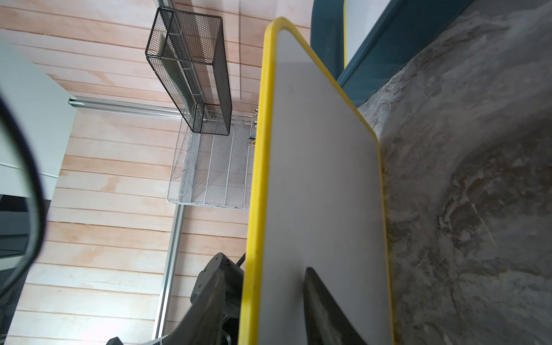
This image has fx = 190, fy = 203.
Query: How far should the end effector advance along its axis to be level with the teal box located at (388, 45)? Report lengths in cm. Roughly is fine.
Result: 15
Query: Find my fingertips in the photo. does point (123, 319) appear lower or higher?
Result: lower
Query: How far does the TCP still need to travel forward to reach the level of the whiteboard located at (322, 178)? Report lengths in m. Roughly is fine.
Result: 0.05
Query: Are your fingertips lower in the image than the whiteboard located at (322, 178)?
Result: yes
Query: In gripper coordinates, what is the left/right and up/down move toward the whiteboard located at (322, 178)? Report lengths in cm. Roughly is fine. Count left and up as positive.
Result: -4, 3
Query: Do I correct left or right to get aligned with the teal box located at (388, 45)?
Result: right
